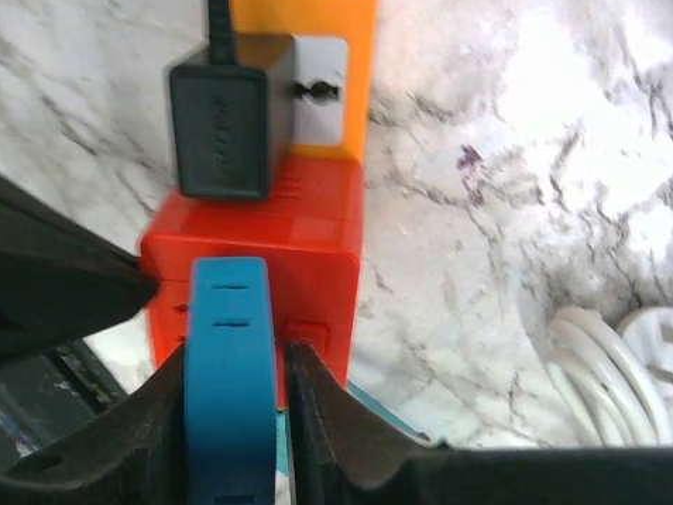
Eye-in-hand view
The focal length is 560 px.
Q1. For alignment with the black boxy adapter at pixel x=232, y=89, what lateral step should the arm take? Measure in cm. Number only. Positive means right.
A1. -0.4

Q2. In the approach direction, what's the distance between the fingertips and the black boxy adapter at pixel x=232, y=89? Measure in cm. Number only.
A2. 3.8

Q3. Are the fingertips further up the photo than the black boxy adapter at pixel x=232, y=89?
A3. no

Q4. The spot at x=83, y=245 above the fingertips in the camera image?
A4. yes

